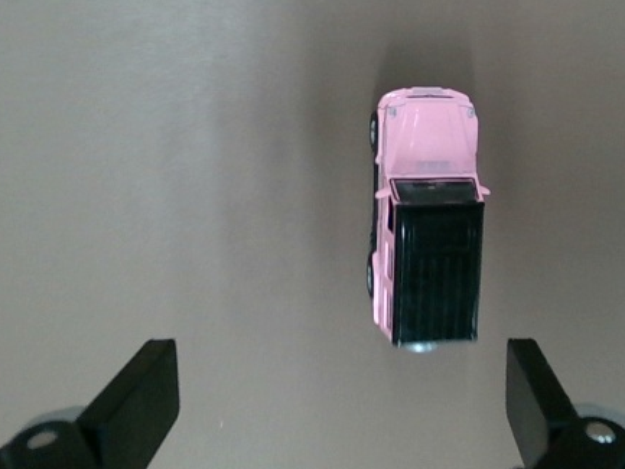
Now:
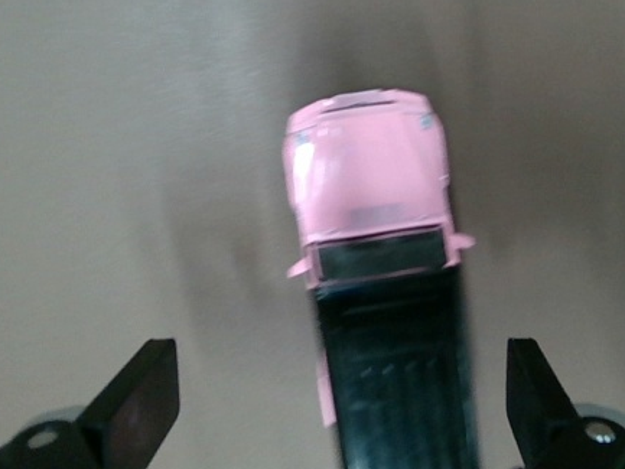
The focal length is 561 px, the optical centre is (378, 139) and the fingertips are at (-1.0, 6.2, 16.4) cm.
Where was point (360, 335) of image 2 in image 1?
[419, 237]
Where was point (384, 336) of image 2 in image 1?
[434, 240]
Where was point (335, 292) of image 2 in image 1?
[408, 208]
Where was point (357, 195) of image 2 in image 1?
[424, 152]
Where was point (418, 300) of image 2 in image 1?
[459, 219]
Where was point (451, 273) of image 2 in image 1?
[479, 206]
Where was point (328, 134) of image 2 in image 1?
[410, 112]
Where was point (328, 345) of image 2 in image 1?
[397, 242]
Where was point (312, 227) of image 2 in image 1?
[393, 169]
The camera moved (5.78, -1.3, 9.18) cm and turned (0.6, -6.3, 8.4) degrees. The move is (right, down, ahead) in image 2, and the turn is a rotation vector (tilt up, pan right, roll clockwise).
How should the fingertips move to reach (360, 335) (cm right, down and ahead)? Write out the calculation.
Match in image 1: (419, 237)
Lens distortion: small
Without the rotation = (419, 237) rotated by (-0.6, 6.3, -8.4) degrees = (496, 233)
Parallax in x = 496 - 360 = 136 px
Pixels from centre = 496 - 378 = 118 px
Depth = (focal length × move right - pixels from centre × move ahead) / parallax = (561 × 5.78 - 118 × 9.18) / 136 = (3242.58 - 1083.24) / 136 = 2159.34 / 136 = 15.9 cm
Right of the camera = (x - centre x) × depth / focal length = (360 - 378) × 15.9 / 561 = -0.5 cm
Down from the camera = (y - centre y) × depth / focal length = (335 - 139) × 15.9 / 561 = 5.6 cm
From the fingertips = (right, down, depth) - fingertips = (-0.5, 5.6, 15.9) - (-1.0, 6.2, 16.4) = (0.5, -0.6, -0.5) cm
If I closed now, would that point be between the fingertips? yes
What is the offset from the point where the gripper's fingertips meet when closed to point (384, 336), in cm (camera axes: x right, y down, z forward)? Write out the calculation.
Match in image 1: (434, 240)
Lens distortion: small
Without the rotation = (434, 240) rotated by (-0.6, 6.3, -8.4) degrees = (512, 234)
Parallax in x = 512 - 384 = 128 px
Pixels from centre = 512 - 378 = 134 px
Depth = (focal length × move right - pixels from centre × move ahead) / parallax = (561 × 5.78 - 134 × 9.18) / 128 = (3242.58 - 1230.12) / 128 = 2012.46 / 128 = 15.7 cm
Right of the camera = (x - centre x) × depth / focal length = (384 - 378) × 15.7 / 561 = 0.2 cm
Down from the camera = (y - centre y) × depth / focal length = (336 - 139) × 15.7 / 561 = 5.5 cm
From the fingertips = (right, down, depth) - fingertips = (0.2, 5.5, 15.7) - (-1.0, 6.2, 16.4) = (1.2, -0.7, -0.7) cm
If I closed now, would that point be between the fingertips? yes
